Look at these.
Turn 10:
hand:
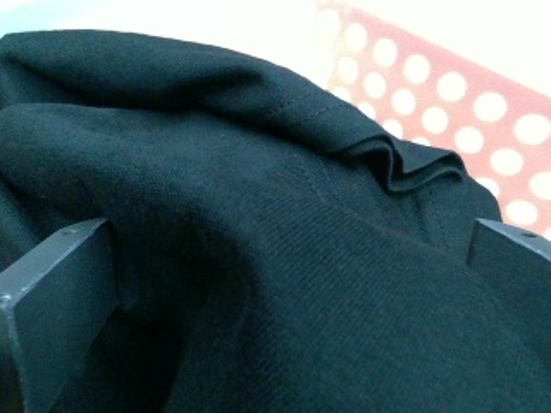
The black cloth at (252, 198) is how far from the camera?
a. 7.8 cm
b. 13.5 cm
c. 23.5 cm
a.
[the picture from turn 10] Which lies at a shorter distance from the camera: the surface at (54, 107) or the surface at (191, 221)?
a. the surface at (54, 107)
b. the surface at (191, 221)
b.
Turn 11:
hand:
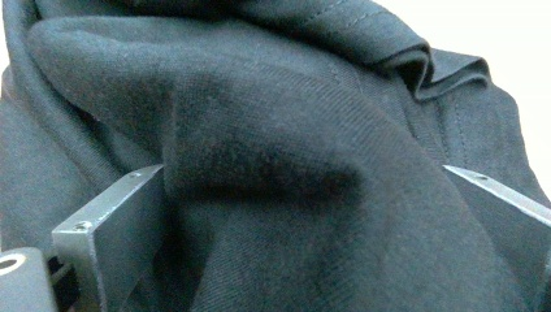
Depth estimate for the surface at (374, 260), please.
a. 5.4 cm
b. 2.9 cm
a.
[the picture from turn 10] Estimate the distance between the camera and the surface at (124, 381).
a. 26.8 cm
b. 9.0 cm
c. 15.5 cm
b.
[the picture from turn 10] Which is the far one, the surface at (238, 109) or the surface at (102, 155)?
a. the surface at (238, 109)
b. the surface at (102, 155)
a.
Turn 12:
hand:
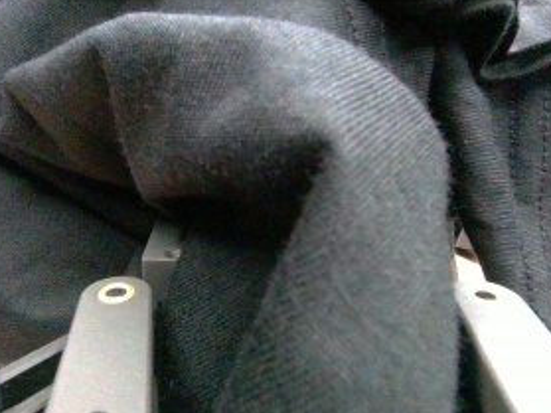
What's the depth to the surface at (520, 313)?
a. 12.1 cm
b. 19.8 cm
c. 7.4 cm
c.
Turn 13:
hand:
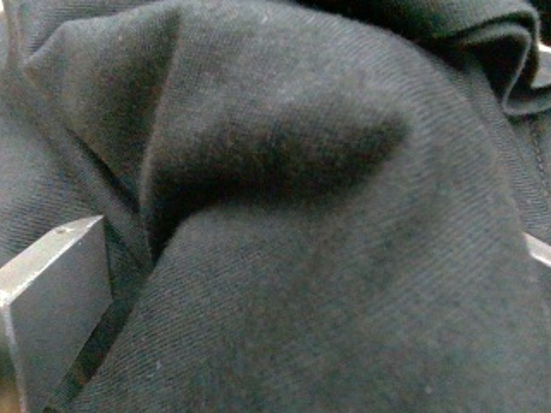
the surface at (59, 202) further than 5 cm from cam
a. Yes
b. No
a.
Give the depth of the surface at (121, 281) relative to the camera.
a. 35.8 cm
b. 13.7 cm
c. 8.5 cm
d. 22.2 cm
c.
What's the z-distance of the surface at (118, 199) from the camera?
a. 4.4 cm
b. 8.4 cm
b.
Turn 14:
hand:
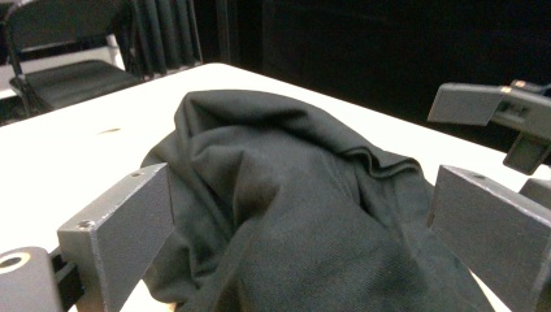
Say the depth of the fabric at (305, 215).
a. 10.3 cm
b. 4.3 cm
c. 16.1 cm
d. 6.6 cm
a.
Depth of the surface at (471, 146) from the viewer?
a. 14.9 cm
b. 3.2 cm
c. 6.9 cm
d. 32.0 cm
d.
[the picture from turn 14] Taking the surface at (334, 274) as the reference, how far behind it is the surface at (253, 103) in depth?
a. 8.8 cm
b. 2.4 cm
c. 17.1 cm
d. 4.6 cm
a.
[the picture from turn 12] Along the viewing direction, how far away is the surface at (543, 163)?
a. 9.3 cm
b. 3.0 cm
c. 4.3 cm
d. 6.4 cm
a.
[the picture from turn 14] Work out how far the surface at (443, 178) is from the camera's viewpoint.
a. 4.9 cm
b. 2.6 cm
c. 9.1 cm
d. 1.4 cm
c.
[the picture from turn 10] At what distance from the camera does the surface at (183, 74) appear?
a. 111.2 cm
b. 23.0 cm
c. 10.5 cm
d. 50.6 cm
c.
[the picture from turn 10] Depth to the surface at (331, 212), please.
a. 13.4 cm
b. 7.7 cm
b.
